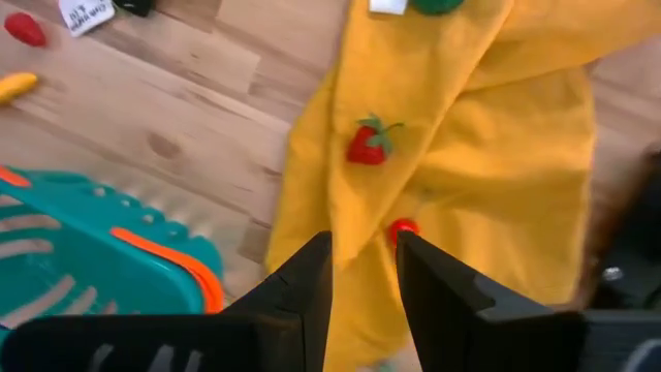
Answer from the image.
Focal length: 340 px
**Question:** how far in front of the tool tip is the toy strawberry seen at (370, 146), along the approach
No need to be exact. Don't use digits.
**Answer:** One hundred forty-nine millimetres

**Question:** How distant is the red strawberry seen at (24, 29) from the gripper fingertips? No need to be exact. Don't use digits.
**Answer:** Three hundred seventy-two millimetres

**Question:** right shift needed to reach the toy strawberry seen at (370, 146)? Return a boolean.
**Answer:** True

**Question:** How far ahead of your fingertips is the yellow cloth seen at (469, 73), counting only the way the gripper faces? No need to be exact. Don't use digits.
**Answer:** One hundred sixty-seven millimetres

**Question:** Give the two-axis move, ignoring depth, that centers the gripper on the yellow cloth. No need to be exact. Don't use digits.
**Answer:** Right: eighty-eight millimetres, up: forty-seven millimetres

